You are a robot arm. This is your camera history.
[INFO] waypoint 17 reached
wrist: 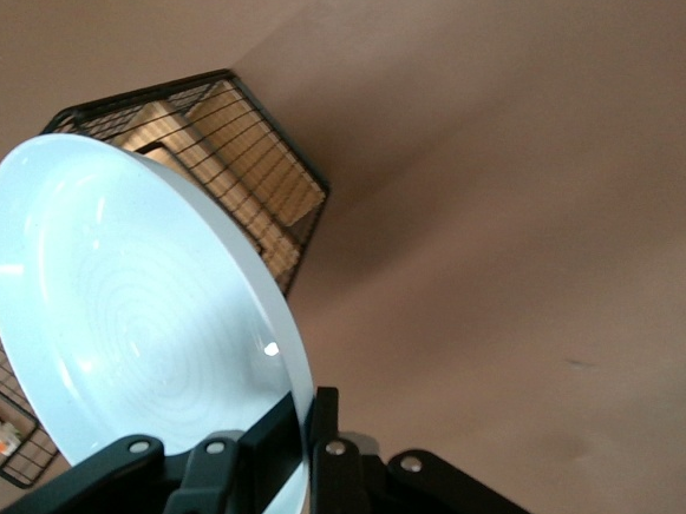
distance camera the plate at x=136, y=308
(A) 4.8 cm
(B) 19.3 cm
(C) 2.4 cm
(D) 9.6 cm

B

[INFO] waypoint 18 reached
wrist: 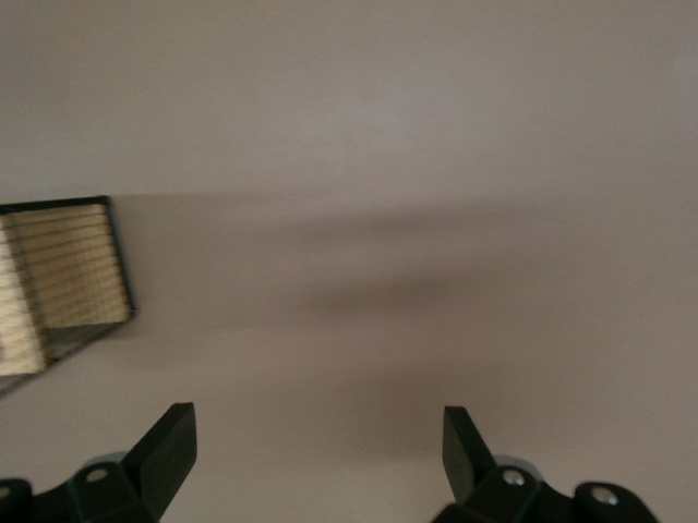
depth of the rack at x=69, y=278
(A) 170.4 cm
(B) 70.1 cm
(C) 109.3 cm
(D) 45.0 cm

D

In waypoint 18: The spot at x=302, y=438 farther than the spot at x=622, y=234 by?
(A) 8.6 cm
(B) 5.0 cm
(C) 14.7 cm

A

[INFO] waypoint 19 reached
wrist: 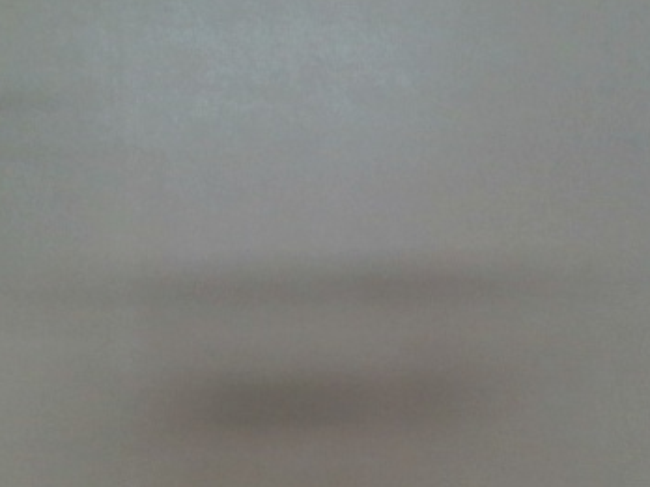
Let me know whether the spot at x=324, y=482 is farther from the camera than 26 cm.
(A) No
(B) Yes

B

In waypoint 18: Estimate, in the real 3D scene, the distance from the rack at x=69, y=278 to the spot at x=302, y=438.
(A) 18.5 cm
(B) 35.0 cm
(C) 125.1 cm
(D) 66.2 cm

B

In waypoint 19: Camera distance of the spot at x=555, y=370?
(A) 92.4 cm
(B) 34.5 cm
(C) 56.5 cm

C

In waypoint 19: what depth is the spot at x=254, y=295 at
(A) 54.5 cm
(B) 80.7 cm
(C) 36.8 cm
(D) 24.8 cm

A

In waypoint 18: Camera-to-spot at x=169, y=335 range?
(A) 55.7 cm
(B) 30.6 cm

A

